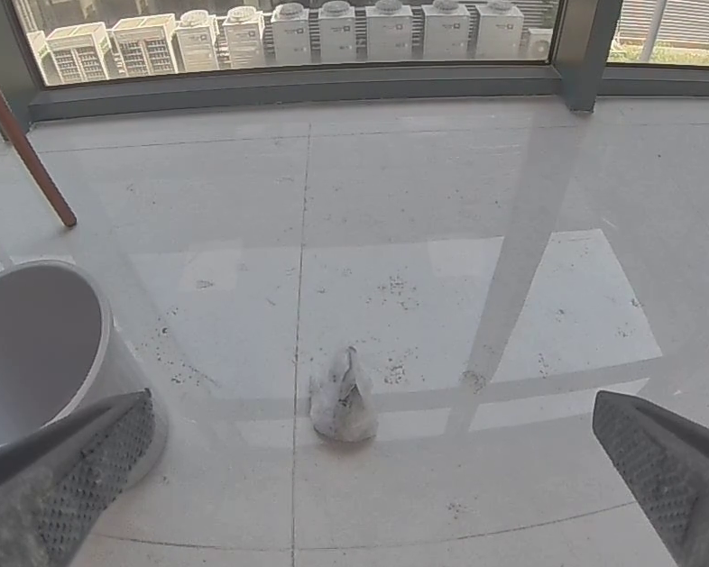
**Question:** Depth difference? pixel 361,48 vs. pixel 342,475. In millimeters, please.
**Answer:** Approximately 450 millimeters.

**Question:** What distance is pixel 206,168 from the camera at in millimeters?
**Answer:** 939 millimeters from the camera.

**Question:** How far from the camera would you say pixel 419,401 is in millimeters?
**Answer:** Roughly 636 millimeters.

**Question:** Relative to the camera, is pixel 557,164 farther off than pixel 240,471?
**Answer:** Yes.

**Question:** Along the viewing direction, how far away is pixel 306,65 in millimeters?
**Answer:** 1069 millimeters from the camera.

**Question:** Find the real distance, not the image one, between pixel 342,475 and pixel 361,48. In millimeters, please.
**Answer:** Around 930 millimeters.

